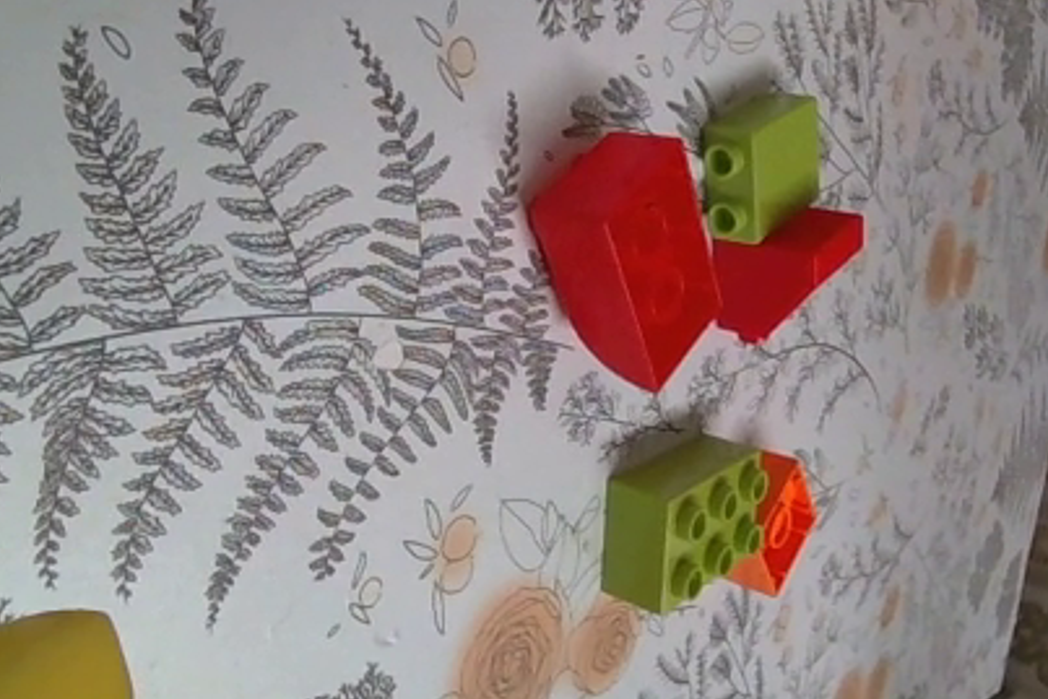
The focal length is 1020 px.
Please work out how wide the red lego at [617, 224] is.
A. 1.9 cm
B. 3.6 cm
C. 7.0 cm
B
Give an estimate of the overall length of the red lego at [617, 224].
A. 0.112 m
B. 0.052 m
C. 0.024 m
B
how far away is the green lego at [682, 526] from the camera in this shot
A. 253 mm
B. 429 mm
A
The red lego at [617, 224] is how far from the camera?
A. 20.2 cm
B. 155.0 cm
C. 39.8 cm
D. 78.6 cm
A
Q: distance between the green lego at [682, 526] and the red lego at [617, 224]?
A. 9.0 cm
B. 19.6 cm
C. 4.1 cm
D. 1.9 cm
A
